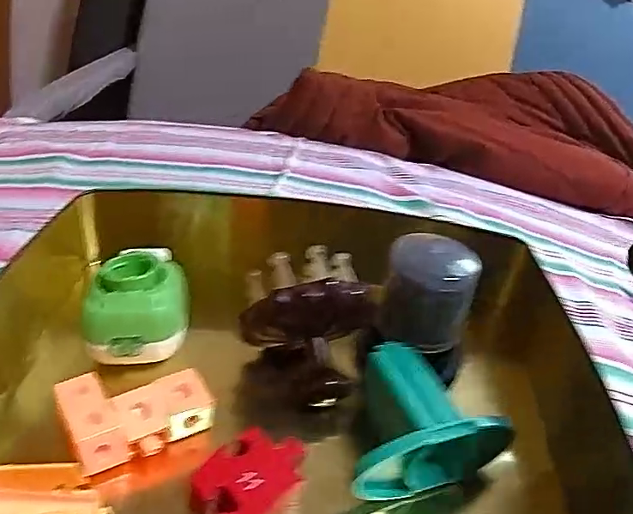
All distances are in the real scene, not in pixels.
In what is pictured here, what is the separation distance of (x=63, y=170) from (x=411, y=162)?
1.147 ft

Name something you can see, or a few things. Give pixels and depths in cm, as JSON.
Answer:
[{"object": "rust-brown pillow", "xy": [497, 133], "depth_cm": 55.0}, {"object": "gold tray", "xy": [574, 476], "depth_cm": 19.7}, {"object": "green pot", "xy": [130, 309], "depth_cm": 22.5}, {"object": "grey cylinder", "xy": [435, 296], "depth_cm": 23.2}]

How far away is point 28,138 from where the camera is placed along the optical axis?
514mm

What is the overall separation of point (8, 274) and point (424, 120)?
45.8 cm

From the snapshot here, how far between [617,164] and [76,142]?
1.953 feet

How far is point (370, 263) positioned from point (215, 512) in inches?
7.16

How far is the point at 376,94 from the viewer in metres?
0.586

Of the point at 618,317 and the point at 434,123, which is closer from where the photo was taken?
the point at 618,317

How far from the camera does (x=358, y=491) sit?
0.183 metres

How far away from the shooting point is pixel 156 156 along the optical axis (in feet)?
1.565

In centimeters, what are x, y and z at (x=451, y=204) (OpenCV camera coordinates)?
(12.0, -5.0, 46.9)

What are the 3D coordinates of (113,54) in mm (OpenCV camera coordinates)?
(-413, -438, 985)

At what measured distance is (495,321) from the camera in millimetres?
313

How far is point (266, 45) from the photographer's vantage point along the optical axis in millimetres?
1001

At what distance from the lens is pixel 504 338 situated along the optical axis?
29.9cm

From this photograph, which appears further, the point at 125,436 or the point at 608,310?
the point at 608,310

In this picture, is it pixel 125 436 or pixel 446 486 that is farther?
pixel 446 486

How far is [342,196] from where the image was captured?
1.448 feet
